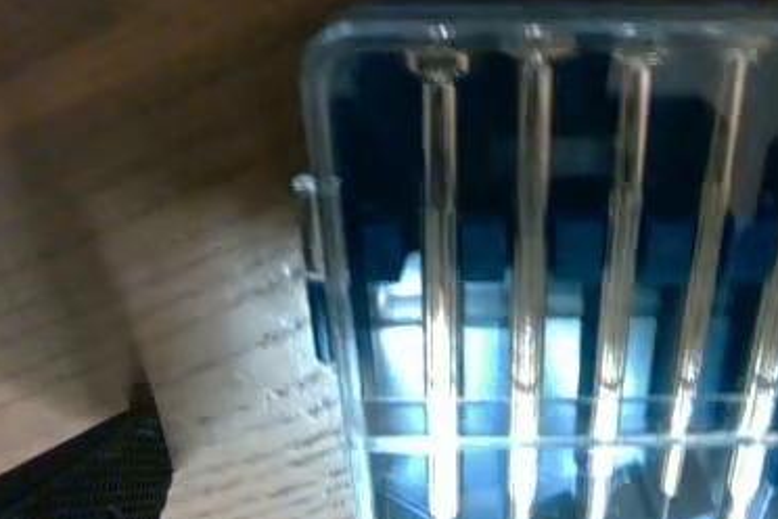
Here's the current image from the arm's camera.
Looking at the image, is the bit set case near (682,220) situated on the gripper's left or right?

right

